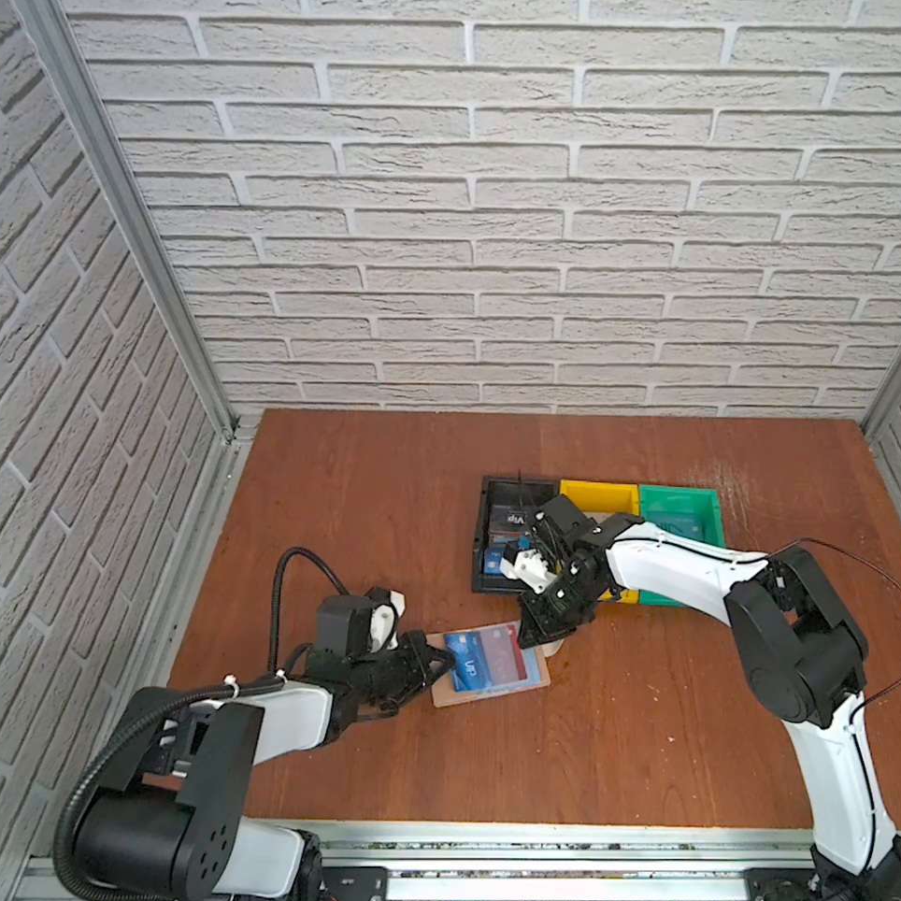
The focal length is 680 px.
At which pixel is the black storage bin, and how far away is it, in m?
(505, 505), 1.096 m
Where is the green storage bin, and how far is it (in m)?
(690, 510), 1.186 m
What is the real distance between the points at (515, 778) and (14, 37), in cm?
102.3
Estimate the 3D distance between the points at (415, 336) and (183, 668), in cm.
61.8
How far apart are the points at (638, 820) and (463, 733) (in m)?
0.242
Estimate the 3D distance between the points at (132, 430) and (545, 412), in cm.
67.3
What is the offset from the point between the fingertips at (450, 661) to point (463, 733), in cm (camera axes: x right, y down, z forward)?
1.9, 8.5, -3.5
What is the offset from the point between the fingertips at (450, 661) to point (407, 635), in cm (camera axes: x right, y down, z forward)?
-4.5, -5.4, -8.9
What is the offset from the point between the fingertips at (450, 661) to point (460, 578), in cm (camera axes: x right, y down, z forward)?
0.3, -9.9, 11.0
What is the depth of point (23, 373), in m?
0.753
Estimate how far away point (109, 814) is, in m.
0.439
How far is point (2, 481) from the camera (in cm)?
72.0
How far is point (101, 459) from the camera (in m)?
0.898
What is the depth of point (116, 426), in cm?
93.3
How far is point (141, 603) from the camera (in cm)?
100.3
